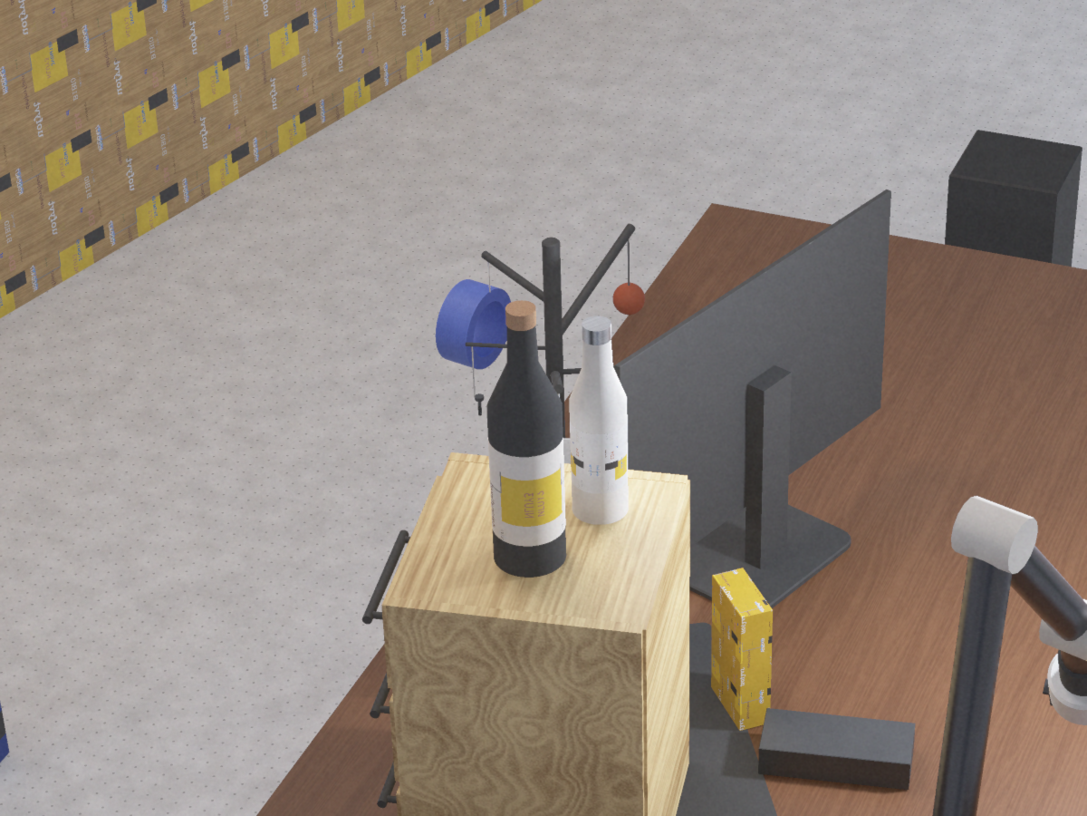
> I want to know how far the bottle at pixel column 598, row 431 is from the box at pixel column 836, row 748. Roughly is fine. Write numbers in words.
Fifty-five centimetres
> For this photo, is the ball at pixel column 629, row 298 or the spot at pixel column 514, row 813 closer to the camera?
The spot at pixel column 514, row 813
> distance from camera to the spot at pixel column 572, row 339? Roughly is fine. Write numbers in words.
Five hundred forty-one centimetres
> Is the distance from the camera to the bottle at pixel column 598, row 431 greater than the distance to the spot at pixel column 41, row 247? Reply YES or NO.
NO
> How much distance separates the camera from the box at pixel column 836, row 748? Roughly is fine. Write numbers in words.
Three hundred eight centimetres
> camera distance: the spot at pixel column 755, row 571 less than the spot at pixel column 676, row 678? Reply YES or NO.
NO
